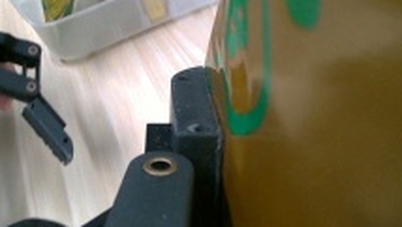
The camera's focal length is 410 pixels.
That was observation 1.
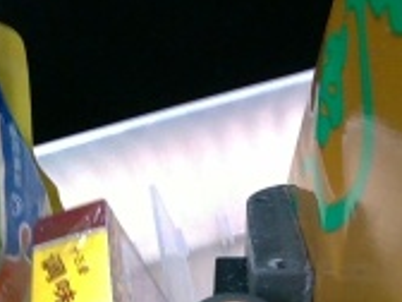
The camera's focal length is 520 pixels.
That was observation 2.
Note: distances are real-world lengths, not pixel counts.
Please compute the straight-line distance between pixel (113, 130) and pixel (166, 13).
603 millimeters
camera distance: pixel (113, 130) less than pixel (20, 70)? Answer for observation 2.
nope
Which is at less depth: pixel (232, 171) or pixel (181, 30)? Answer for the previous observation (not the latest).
pixel (232, 171)
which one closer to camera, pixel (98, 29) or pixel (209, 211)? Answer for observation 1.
pixel (209, 211)
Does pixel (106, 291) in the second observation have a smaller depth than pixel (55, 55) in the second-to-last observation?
yep
